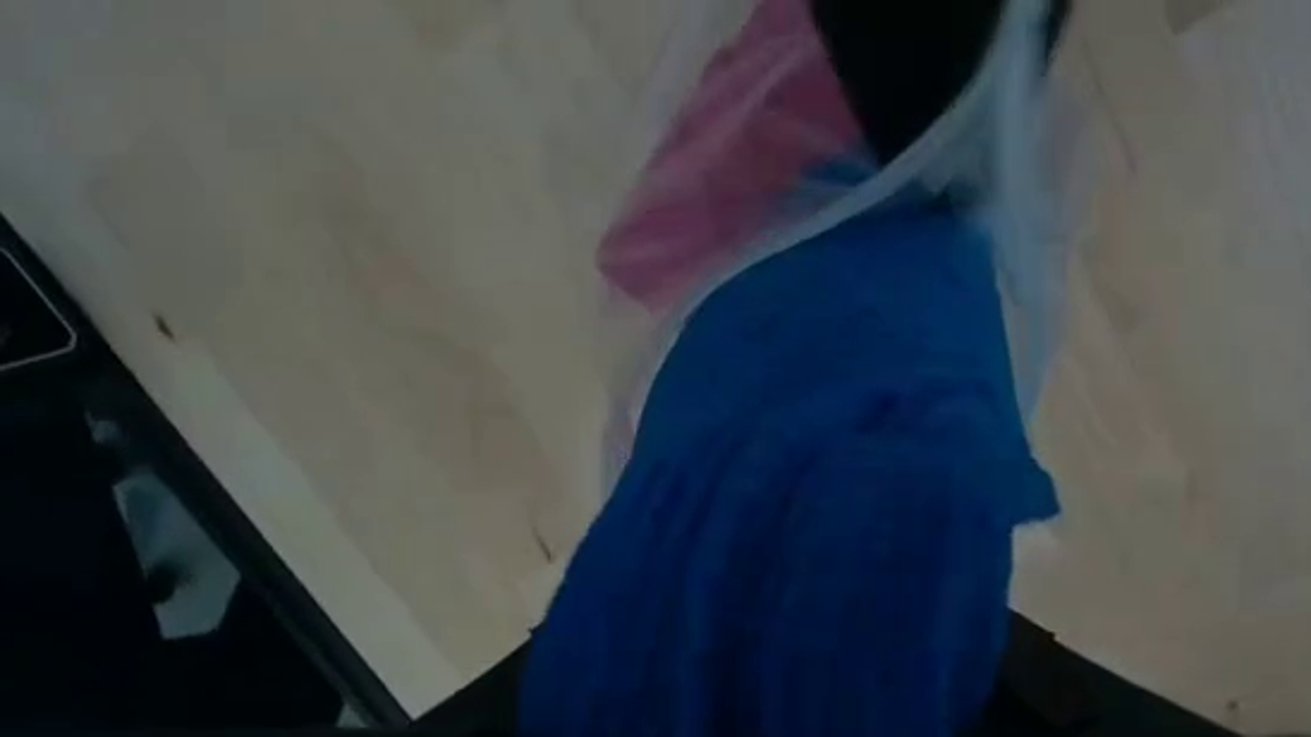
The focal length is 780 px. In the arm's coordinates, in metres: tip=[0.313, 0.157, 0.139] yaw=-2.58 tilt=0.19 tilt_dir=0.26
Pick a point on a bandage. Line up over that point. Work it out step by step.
Bandage: pixel (805, 501)
Where the gripper would land: (768, 567)
Offset right in the picture ≈ 0.005 m
Offset up in the picture ≈ 0.022 m
Picture right, in the arm's axes = (cos(yaw), sin(yaw)) = (cos(-2.58), sin(-2.58)) = (-0.846, -0.533)
Picture up, in the arm's axes = (-sin(yaw), cos(yaw)) = (0.533, -0.846)
Move = offset right × picture right + offset up × picture up = 0.005 × (-0.846, -0.533) + 0.022 × (0.533, -0.846) = (0.007, -0.021) m
Target = tip + move = (0.313, 0.157) + (0.007, -0.021) = (0.320, 0.136) m
Distance to move = √(0.007² + (-0.021)²) = 0.022 m
Lined up already (within 0.02 m)? 0.022 ≥ 0.02, so no
